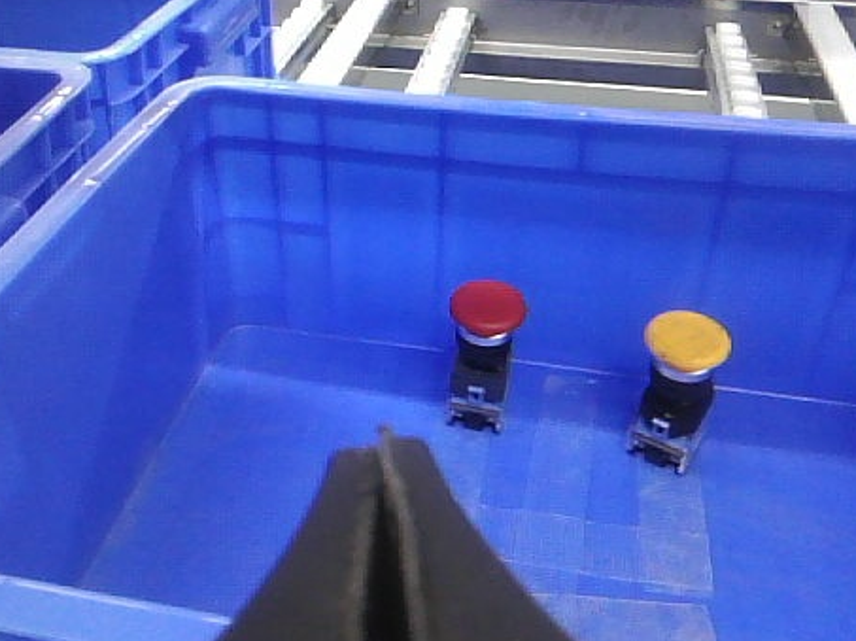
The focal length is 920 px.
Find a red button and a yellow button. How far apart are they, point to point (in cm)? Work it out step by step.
Red button: at (488, 311), depth: about 44.5 cm
Yellow button: at (688, 341), depth: about 42.4 cm
Offset across the image: about 9.0 cm
Depth offset = 44.5 - 42.4 = 2.1 cm
Total distance = sqrt(offset across the image^2 + depth offset^2) = sqrt(9.0^2 + 2.1^2) = 9.2 cm
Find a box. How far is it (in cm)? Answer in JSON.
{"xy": [331, 207], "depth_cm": 49.3}
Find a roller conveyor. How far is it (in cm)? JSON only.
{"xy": [596, 36], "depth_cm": 114.0}
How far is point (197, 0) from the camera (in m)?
0.577
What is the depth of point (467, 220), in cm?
47.8
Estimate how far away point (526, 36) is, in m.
1.158
